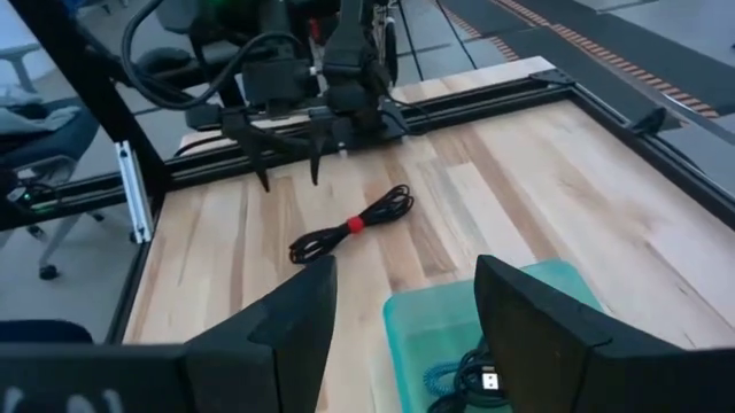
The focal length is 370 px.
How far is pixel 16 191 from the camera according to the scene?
609 millimetres

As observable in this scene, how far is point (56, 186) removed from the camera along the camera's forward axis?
0.649 metres

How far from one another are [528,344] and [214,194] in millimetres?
613

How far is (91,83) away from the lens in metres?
0.492

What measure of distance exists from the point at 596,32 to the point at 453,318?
3179 mm

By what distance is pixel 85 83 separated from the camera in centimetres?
48.9

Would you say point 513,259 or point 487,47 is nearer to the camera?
point 513,259

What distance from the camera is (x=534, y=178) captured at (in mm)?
535

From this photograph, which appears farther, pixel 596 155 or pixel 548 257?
pixel 596 155

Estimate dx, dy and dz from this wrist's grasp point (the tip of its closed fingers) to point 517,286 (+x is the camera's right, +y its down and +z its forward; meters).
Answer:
(0.022, -0.001, -0.027)

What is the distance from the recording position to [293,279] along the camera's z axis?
8.7 centimetres

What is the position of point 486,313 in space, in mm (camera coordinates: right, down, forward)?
(30, 28, 97)

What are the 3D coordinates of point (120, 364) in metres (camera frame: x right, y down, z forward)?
(-0.023, 0.014, 0.033)

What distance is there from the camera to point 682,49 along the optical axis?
2.405 meters

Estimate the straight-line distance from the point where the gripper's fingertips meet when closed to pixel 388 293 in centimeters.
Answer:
33.3

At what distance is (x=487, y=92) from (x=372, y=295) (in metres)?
0.460

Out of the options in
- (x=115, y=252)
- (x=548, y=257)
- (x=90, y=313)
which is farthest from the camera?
(x=115, y=252)

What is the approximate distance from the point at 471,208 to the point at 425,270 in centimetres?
12.1

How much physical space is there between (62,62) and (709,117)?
2.582 meters

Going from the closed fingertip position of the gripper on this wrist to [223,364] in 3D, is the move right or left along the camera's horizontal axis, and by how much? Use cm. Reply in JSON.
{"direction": "left", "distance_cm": 2.8}

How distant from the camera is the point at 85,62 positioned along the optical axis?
47.5 centimetres

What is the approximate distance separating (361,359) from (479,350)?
12.1 centimetres

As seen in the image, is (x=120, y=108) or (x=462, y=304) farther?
(x=120, y=108)

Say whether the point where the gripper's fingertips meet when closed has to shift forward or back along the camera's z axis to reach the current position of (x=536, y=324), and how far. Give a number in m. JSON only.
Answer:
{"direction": "back", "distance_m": 0.037}

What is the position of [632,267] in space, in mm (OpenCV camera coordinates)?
(292, 67, 411)

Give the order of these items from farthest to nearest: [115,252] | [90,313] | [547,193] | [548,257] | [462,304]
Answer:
1. [115,252]
2. [90,313]
3. [547,193]
4. [548,257]
5. [462,304]

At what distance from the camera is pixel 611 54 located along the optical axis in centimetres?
247.8
